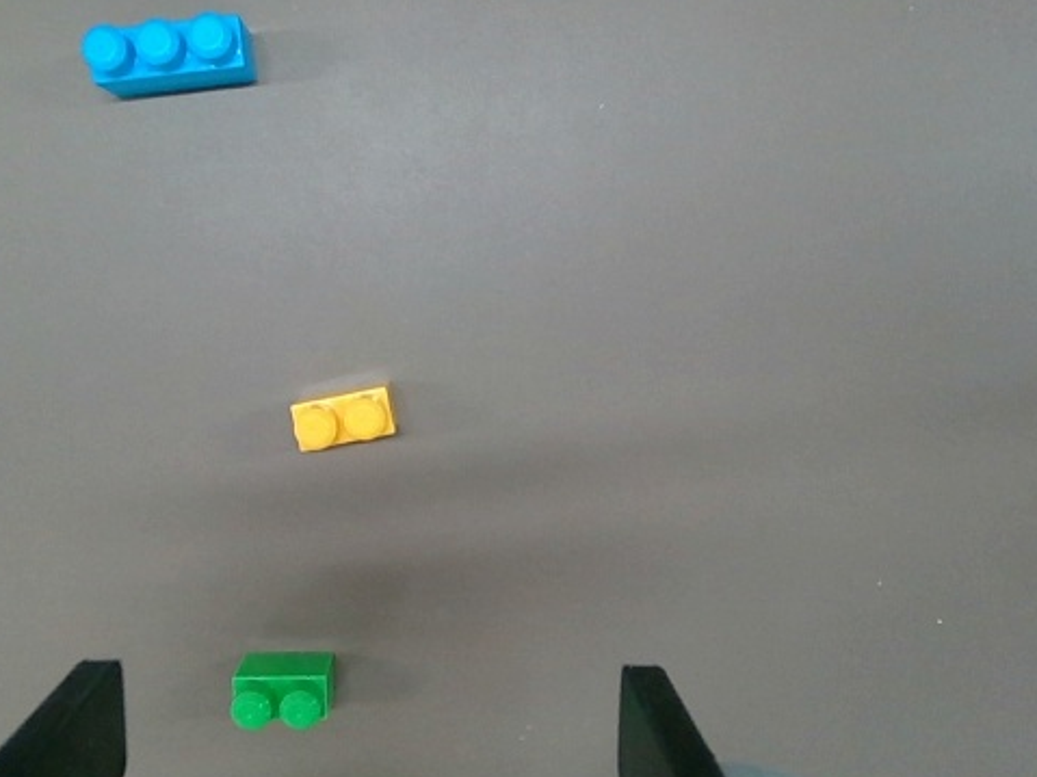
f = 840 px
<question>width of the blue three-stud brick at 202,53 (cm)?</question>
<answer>Approximately 4.6 cm</answer>
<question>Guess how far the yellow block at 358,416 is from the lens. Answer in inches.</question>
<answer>Approximately 21.0 in</answer>
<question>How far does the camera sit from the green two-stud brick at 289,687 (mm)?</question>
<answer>Approximately 560 mm</answer>
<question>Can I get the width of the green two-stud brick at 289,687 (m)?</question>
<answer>Approximately 0.047 m</answer>
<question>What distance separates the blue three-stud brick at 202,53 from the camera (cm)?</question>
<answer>Approximately 50.4 cm</answer>
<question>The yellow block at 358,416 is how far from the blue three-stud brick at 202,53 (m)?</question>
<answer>Approximately 0.241 m</answer>
